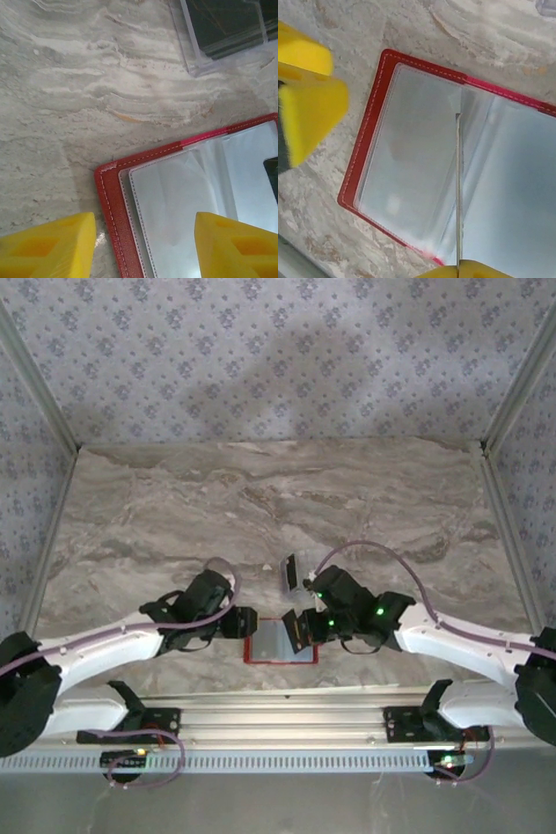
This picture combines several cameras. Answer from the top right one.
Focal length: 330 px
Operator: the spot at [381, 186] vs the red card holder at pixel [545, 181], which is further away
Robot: The spot at [381, 186], by depth.
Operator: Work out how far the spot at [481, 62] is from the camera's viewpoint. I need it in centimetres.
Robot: Depth: 17.4 centimetres.
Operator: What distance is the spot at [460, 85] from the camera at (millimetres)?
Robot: I'd estimate 177 millimetres.
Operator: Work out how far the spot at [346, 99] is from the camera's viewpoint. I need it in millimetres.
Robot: Depth: 156 millimetres.
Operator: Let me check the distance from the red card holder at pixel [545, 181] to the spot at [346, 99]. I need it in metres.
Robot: Best guess: 0.100 metres.
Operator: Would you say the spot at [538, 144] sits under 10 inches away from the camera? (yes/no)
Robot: yes
